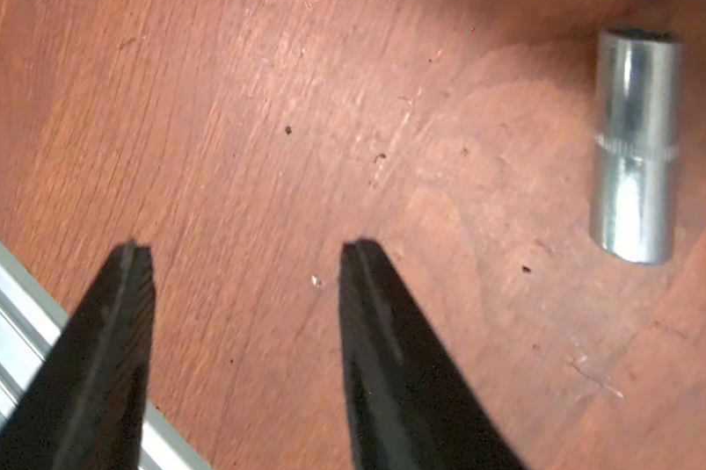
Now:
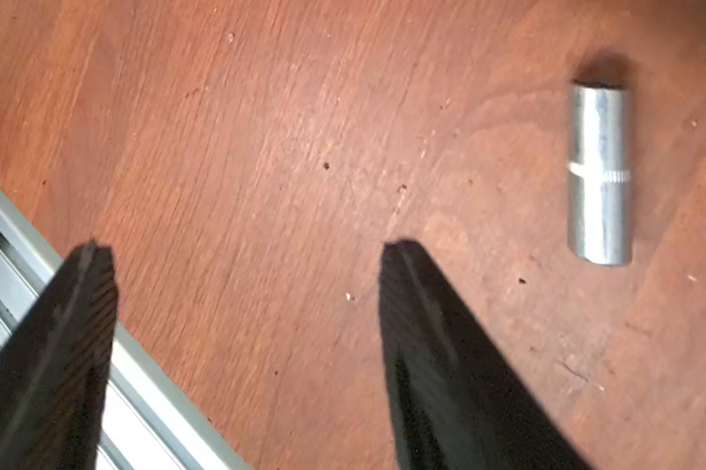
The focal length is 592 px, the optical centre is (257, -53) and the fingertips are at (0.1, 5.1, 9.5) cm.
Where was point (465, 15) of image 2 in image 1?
out of view
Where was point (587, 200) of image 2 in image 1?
[616, 182]
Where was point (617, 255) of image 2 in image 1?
[653, 251]
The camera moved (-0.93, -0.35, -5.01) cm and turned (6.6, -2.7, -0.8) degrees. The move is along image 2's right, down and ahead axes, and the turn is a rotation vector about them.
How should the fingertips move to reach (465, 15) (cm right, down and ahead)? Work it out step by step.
In image 1: out of view, so can't triangulate
Estimated depth: about 20.7 cm
Right of the camera: about 7.3 cm
Down from the camera: about 2.2 cm
From the fingertips = (right, down, depth) - fingertips = (7.3, 2.2, 20.7) - (0.1, 5.1, 9.5) = (7.2, -2.9, 11.2) cm
Between the fingers? no
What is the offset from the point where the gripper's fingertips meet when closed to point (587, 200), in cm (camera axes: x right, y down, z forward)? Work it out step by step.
In image 1: (616, 182)
Lens distortion: small
Without the rotation = (616, 182) rotated by (-6.6, 2.7, 0.8) degrees = (673, 280)
Parallax in x = 673 - 587 = 86 px
Pixels from centre = 673 - 257 = 416 px
Depth = (focal length * move right - pixels from centre * move ahead) / parallax = (592 * (-0.93) - 416 * (-5.01)) / 86 = (-550.56 - (-2084.16)) / 86 = 1533.6 / 86 = 17.8 cm
Right of the camera: about 10.0 cm
Down from the camera: about 7.1 cm
From the fingertips = (right, down, depth) - fingertips = (10.0, 7.1, 17.8) - (0.1, 5.1, 9.5) = (9.9, 2.0, 8.3) cm
Between the fingers? no
